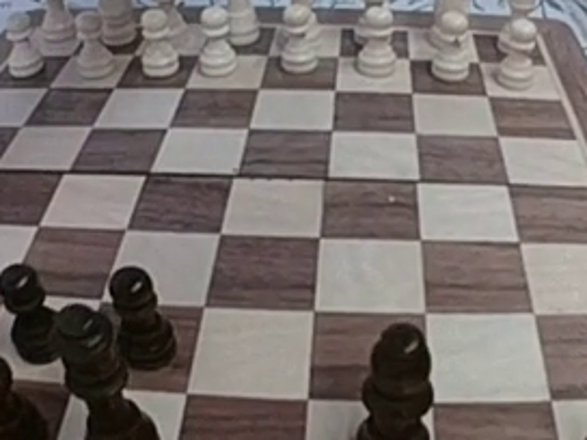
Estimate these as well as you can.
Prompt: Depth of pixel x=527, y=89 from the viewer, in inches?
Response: Estimated at 11.3 inches.

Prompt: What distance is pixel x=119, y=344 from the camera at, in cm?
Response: 18.6 centimeters, roughly.

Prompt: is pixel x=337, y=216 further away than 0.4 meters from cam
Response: No

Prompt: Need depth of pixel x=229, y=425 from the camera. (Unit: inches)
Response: Looks like 6.8 inches.

